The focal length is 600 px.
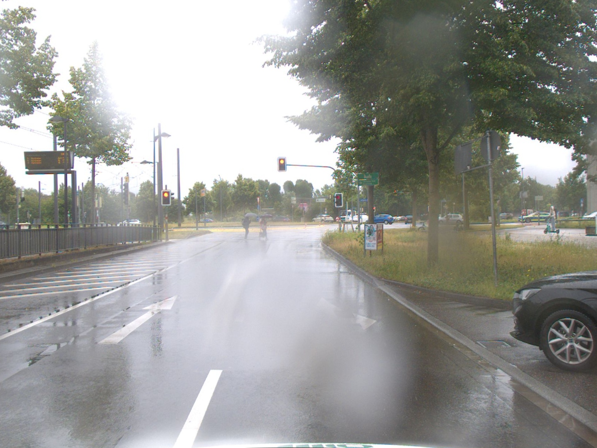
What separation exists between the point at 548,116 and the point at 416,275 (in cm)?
461

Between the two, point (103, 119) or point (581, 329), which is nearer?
point (581, 329)

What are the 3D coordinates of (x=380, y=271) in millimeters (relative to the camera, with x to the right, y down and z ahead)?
(2182, 1199, 16068)

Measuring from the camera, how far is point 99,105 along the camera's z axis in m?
26.7

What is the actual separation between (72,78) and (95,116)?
8.31 feet

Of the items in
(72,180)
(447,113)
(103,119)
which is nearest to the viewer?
(447,113)

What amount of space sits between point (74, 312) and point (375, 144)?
49.9 ft

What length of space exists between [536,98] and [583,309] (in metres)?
8.59

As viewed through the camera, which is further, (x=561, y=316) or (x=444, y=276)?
(x=444, y=276)

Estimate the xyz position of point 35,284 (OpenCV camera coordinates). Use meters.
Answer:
(-6.24, 1.36, 14.26)

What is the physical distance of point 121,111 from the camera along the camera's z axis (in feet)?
82.7

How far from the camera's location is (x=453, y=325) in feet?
28.6

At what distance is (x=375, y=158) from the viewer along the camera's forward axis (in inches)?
930

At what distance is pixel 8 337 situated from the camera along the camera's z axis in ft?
26.0

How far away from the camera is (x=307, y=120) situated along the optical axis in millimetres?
24432

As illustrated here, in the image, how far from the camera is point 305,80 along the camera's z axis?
17408 millimetres

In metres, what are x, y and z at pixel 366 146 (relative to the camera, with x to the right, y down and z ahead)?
(2.64, -2.85, 23.23)

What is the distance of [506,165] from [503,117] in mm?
43821

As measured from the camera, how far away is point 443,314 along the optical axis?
9770 mm

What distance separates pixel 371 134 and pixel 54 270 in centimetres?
1233

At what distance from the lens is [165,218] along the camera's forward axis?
39337 mm

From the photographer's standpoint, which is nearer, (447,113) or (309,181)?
(447,113)

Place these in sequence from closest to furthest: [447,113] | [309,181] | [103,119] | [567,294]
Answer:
[567,294]
[447,113]
[103,119]
[309,181]
